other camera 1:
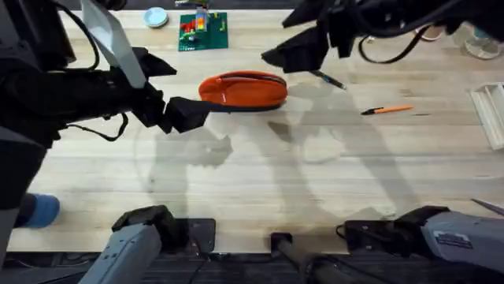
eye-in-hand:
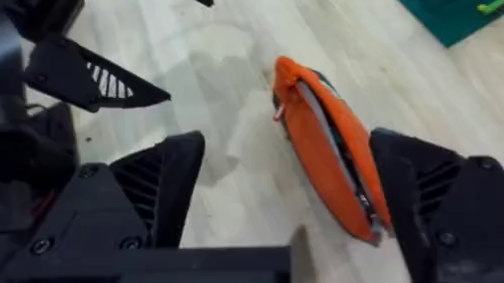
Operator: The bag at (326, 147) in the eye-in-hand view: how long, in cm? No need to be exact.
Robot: 22 cm
